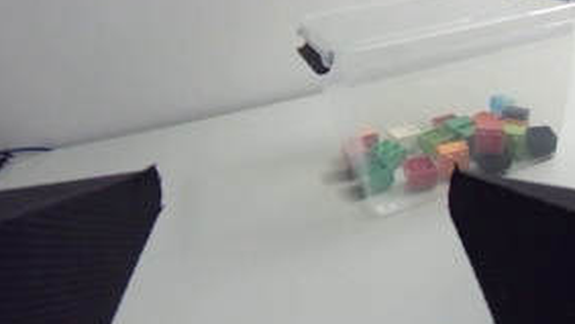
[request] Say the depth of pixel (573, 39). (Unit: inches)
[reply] Looks like 15.4 in.
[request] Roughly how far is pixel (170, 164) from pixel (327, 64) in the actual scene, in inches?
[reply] It's about 13.5 in.
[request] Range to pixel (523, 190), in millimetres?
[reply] Somewhere near 78 mm.
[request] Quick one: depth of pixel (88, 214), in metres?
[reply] It's roughly 0.077 m from the lens.
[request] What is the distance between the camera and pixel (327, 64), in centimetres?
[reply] 37.8 cm.
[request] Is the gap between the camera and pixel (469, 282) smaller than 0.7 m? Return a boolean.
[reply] true
